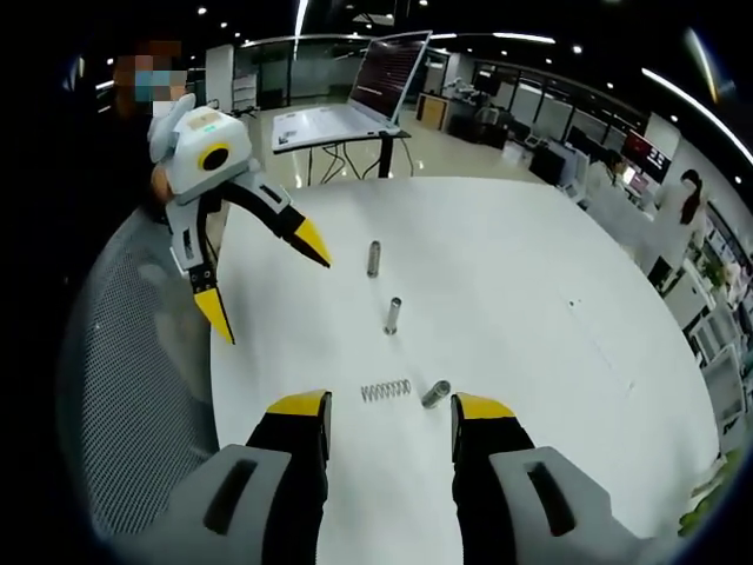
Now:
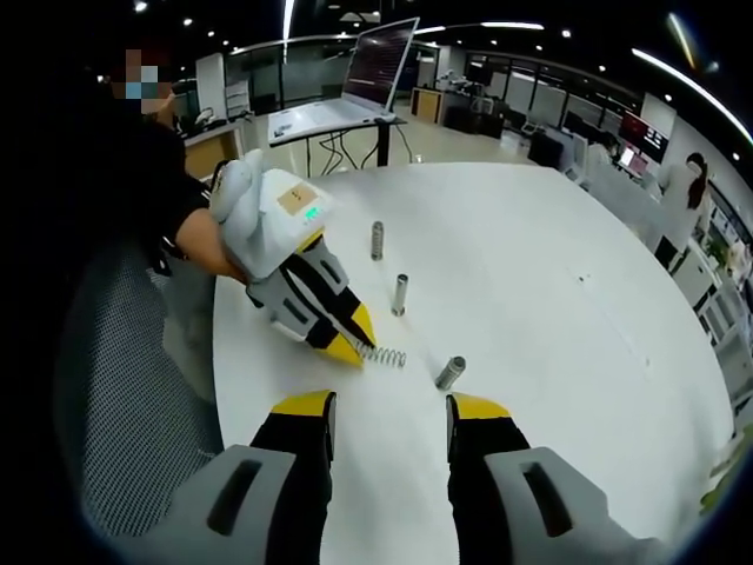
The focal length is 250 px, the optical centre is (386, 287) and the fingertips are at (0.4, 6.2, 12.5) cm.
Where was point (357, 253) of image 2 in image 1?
[354, 267]
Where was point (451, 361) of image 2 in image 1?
[436, 385]
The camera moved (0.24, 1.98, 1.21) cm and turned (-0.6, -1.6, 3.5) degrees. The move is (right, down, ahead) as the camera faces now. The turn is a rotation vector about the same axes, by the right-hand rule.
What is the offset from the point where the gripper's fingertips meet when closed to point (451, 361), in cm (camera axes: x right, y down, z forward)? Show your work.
Match in image 1: (436, 385)
Lens distortion: too large to triangulate
Estimated depth ≈ 20.5 cm
Right of the camera ≈ 5.6 cm
Down from the camera ≈ 6.4 cm
Offset = (right, down, depth) - fingertips = (5.6, 6.4, 20.5) - (0.4, 6.2, 12.5) = (5.2, 0.2, 8.0) cm
Between the fingers? no
